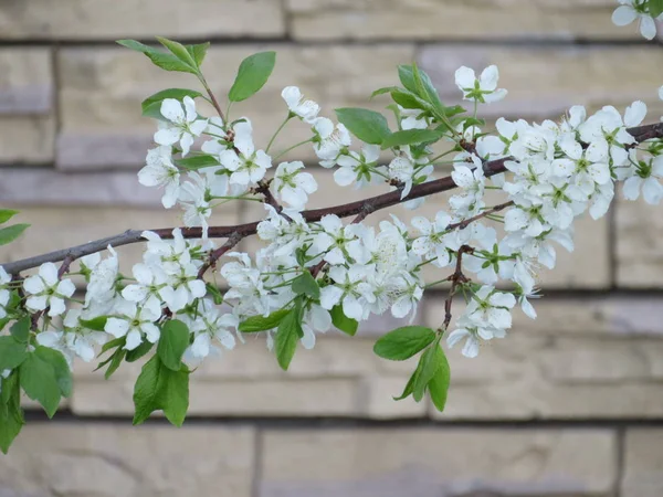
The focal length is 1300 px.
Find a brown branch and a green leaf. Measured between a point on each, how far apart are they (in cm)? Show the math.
Brown branch: pixel (454, 285), depth ~ 58.2 cm
Green leaf: pixel (159, 57), depth ~ 61.3 cm
Gap across the image ~ 17.3 cm
Depth gap = 61.3 - 58.2 = 3.1 cm
Total distance = sqrt(gap across the image**2 + depth gap**2) = sqrt(17.3**2 + 3.1**2) = 17.6 cm
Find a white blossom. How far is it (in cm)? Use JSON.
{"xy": [48, 291], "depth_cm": 60.3}
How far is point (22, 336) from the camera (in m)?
0.595
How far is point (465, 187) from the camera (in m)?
0.577
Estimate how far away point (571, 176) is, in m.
0.560
